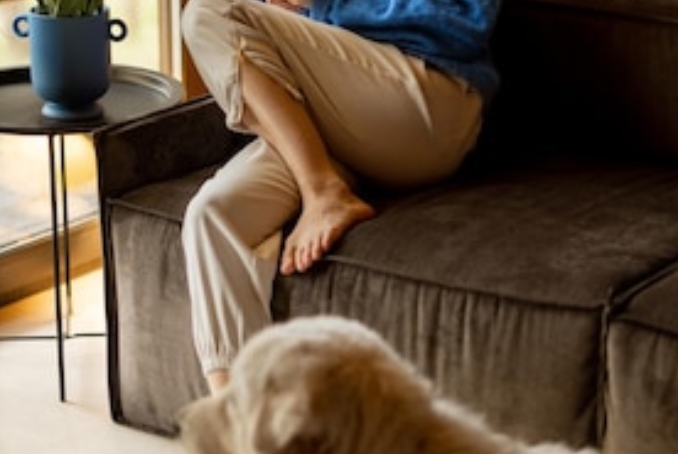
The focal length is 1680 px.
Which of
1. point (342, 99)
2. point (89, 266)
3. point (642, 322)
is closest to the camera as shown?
point (642, 322)

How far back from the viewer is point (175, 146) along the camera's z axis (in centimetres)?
319

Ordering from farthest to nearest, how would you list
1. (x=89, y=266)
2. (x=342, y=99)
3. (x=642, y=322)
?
(x=89, y=266), (x=342, y=99), (x=642, y=322)

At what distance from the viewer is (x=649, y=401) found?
8.37ft

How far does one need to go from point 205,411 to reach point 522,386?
0.64m

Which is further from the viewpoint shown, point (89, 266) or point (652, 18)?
point (89, 266)

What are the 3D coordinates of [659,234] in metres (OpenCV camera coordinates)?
(0.53, 0.01, 2.84)

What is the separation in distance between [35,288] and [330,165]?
112cm

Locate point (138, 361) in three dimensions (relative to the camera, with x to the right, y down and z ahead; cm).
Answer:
(-38, 25, 314)

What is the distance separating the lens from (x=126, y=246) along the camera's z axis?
3.10 meters

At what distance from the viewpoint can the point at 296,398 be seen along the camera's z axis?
209 centimetres

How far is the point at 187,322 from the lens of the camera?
9.96ft

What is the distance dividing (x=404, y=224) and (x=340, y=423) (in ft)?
2.73

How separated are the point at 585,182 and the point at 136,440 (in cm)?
96

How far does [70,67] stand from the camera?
10.4 ft

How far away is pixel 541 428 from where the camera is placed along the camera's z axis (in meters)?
2.68

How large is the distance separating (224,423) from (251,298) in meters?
0.67

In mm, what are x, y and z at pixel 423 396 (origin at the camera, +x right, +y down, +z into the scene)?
(110, 220, 2203)

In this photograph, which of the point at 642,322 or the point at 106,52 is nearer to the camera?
the point at 642,322

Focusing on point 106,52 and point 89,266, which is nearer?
point 106,52

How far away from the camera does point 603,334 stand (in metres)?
2.60

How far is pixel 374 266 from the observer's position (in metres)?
2.80

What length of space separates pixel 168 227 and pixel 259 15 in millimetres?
417
